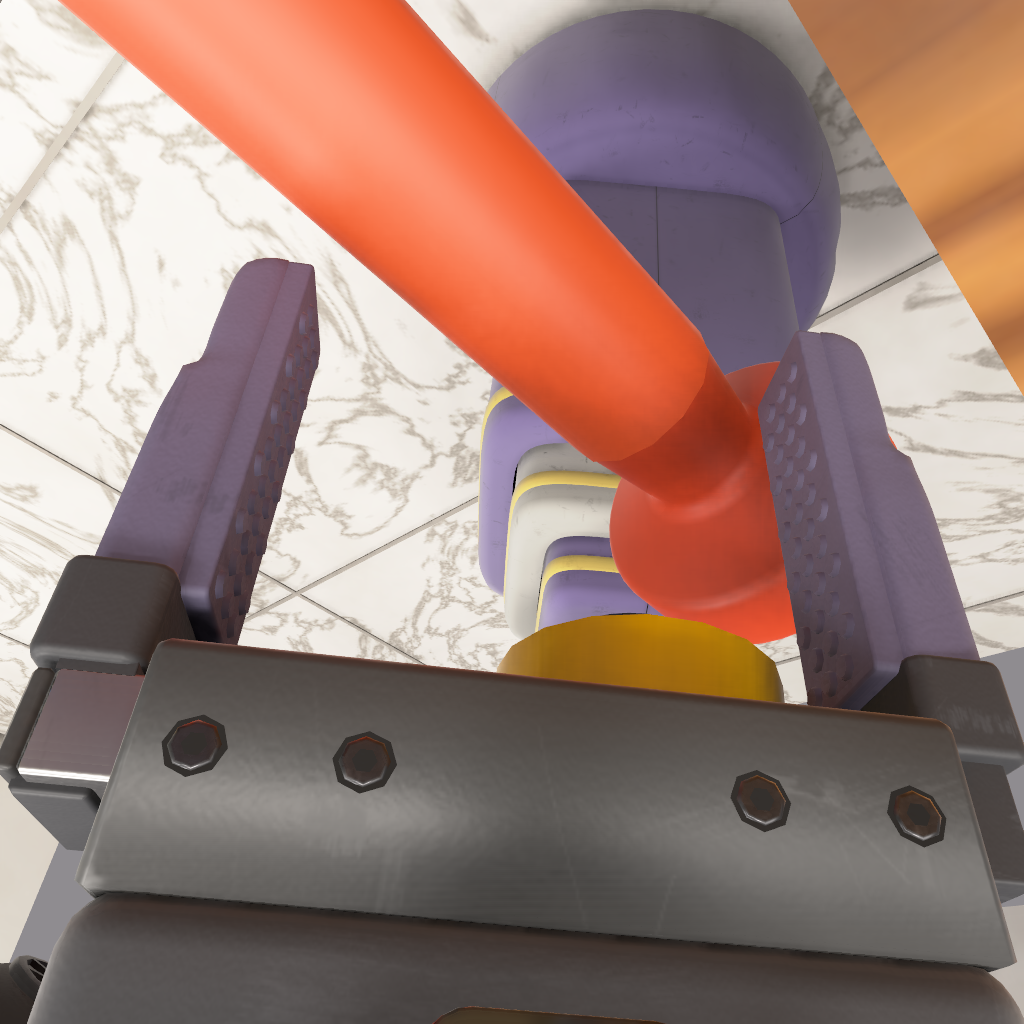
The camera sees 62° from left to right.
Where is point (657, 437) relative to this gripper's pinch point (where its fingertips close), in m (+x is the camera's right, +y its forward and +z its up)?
(0.017, 0.004, -0.014)

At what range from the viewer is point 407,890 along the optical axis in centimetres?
6.1

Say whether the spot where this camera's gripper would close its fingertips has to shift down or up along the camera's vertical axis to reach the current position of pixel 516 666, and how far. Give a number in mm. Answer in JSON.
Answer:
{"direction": "down", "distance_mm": 44}

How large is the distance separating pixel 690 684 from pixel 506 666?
23 mm

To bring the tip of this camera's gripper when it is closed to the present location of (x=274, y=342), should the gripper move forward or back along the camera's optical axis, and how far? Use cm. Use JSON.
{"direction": "back", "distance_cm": 2.0}

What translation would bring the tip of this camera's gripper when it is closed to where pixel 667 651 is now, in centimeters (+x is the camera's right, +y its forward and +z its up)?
(1.1, -3.5, -4.1)

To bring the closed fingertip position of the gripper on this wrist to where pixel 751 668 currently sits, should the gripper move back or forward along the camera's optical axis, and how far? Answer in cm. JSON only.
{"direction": "back", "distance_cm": 3.3}

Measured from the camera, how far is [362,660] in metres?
0.072

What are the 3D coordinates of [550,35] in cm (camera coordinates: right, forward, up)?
(4.0, 89.2, 50.0)

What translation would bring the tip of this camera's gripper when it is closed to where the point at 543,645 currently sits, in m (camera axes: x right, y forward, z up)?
(-0.002, -0.030, -0.041)

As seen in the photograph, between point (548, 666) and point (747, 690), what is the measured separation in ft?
0.072

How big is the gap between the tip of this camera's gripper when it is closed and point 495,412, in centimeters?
50.6

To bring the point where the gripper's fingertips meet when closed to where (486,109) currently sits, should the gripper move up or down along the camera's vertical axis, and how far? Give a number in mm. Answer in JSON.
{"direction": "up", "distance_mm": 25}

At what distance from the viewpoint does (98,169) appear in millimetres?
1066

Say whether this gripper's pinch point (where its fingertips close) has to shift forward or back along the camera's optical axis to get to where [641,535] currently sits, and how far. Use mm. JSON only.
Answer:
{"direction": "forward", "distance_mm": 31}

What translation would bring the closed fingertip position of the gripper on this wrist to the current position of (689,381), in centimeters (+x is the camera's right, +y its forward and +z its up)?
(2.1, 0.2, -0.6)

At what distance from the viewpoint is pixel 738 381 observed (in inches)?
6.44

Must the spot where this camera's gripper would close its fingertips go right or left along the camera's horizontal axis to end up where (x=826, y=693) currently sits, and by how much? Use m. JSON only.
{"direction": "right", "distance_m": 0.031}

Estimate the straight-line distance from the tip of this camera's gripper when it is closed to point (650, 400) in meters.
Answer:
0.018
